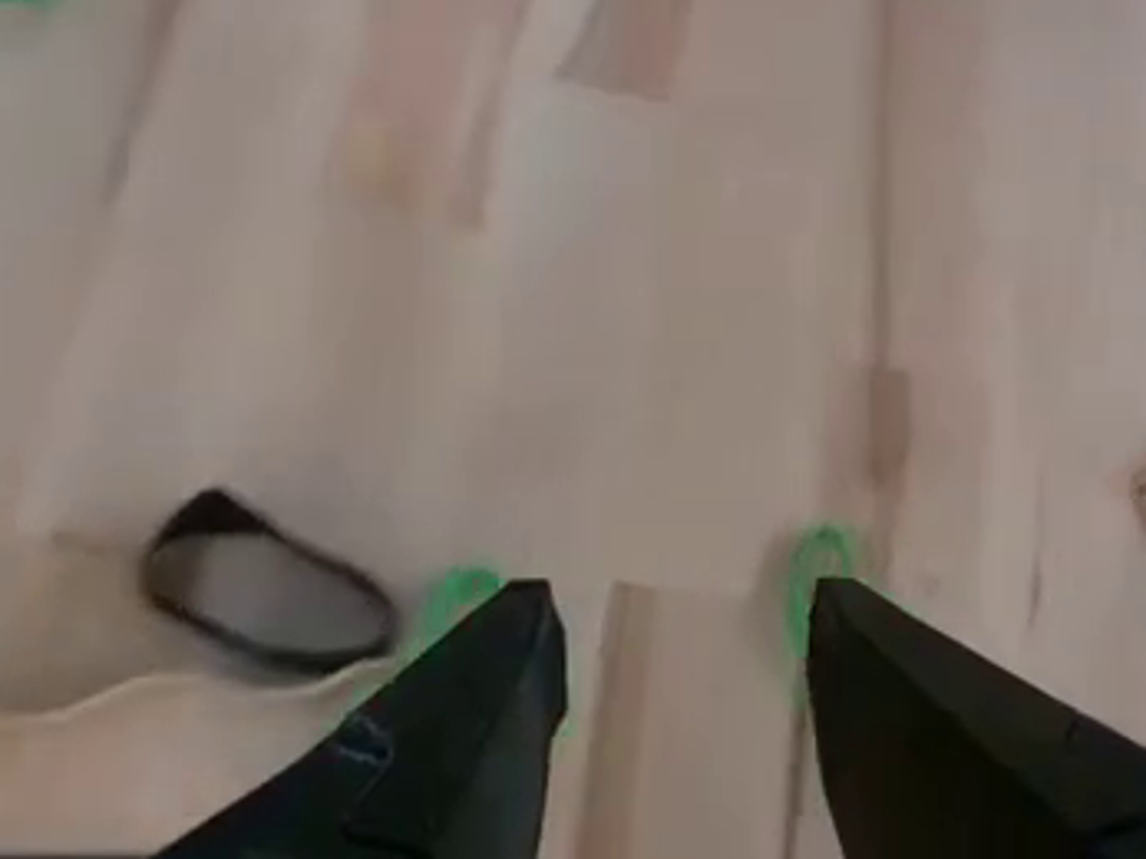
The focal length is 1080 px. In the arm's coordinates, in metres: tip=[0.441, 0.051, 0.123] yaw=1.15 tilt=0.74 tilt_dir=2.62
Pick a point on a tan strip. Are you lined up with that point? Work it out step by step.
Tan strip: at (622, 61)
Spot straight below the gripper: (595, 763)
Offset right in the picture ≈ 0.005 m
Offset up in the picture ≈ 0.178 m
Picture right, in the arm's axes = (cos(yaw), sin(yaw)) = (cos(1.15), sin(1.15)) = (0.408, 0.913)
Picture up, in the arm's axes = (-sin(yaw), cos(yaw)) = (-0.913, 0.408)
Move = offset right · picture right + offset up · picture up = 0.005 · (0.408, 0.913) + 0.178 · (-0.913, 0.408) = (-0.160, 0.077) m
Goal = tip + move = (0.441, 0.051) + (-0.160, 0.077) = (0.281, 0.128) m
Distance to move = √((-0.160)² + 0.077²) = 0.178 m
Lined up (within 0.02 m)? 0.178 ≥ 0.02, so no
